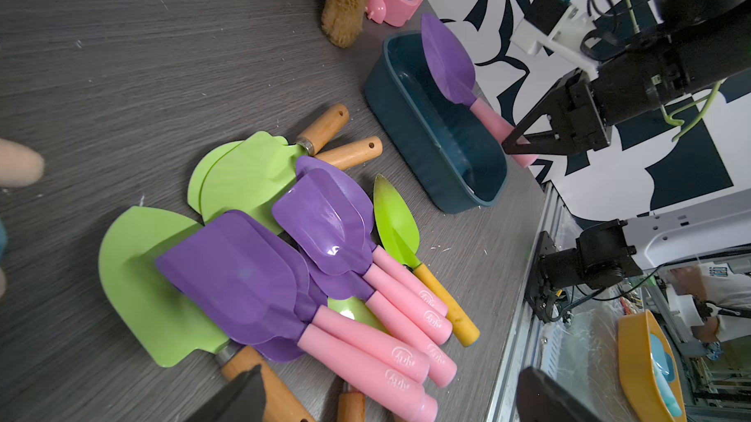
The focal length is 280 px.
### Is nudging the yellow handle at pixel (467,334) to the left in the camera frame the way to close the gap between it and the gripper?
yes

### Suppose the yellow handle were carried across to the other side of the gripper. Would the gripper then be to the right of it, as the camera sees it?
yes

